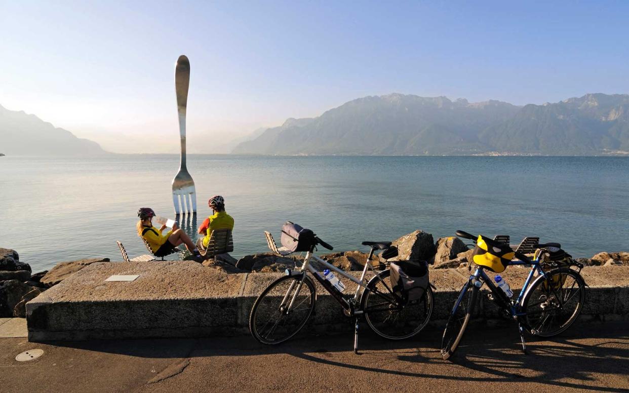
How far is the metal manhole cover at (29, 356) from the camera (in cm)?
409.4
